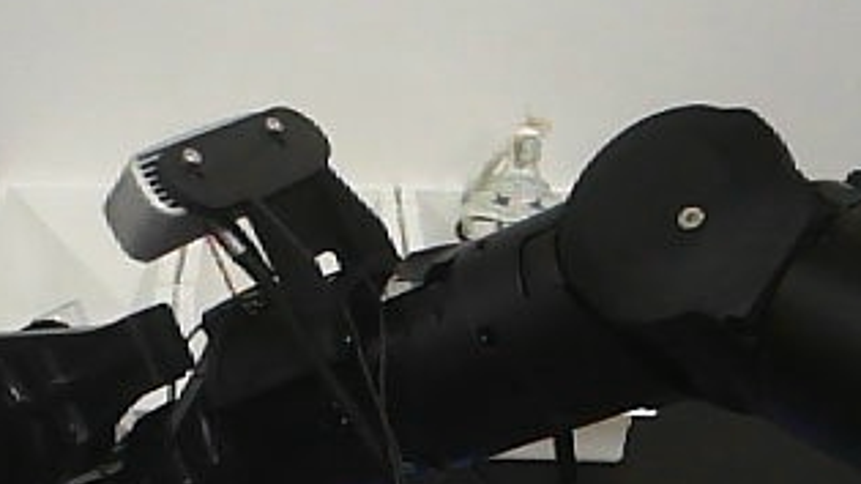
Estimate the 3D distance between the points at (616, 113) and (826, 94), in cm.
16.4
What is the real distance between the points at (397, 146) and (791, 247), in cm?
75.5
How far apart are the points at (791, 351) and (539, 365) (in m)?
0.066
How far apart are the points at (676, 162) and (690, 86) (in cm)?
73.6
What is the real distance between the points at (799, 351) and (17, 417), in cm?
20.5
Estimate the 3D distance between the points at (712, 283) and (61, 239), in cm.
81.6
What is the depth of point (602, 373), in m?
0.327
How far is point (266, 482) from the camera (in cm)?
38.5
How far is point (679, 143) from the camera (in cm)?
31.7
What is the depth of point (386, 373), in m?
0.357
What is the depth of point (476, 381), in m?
0.342
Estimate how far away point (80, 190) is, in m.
1.049
